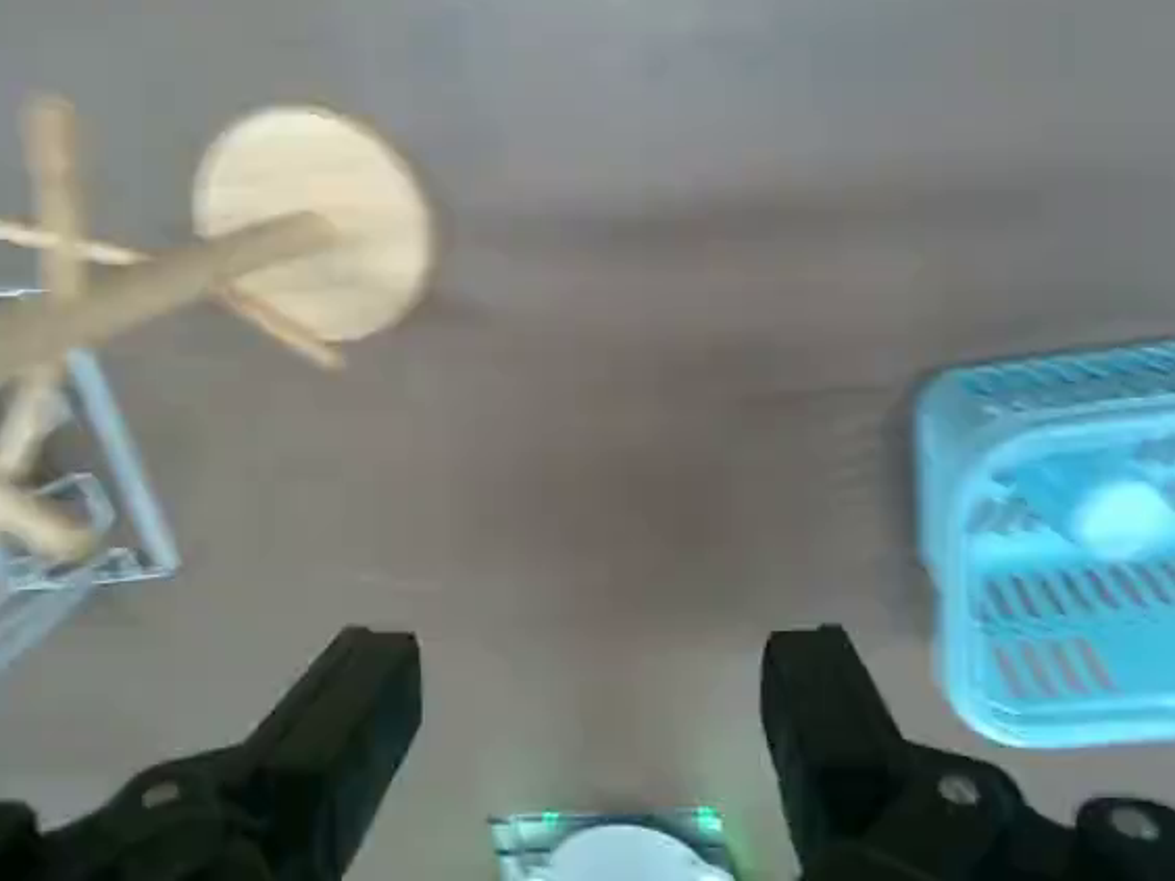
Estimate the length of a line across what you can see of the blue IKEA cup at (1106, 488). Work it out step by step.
Actual size ~ 5.9 cm
Endpoints: (1064, 535), (1131, 461)
Apparent size = sqrt((1131 - 1064)**2 + (535 - 461)**2) = 100 px
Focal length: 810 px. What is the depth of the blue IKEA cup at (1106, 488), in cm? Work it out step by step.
Distance from the camera = focal length * actual size / apparent size = 810 * 5.9 / 100 = 47.8 cm
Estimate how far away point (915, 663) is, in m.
0.62
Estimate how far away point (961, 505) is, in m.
0.40
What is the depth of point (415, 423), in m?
0.57
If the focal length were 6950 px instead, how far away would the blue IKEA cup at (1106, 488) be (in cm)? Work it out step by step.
Distance from the camera = focal length * actual size / apparent size = 6950 * 5.9 / 100 = 410.1 cm
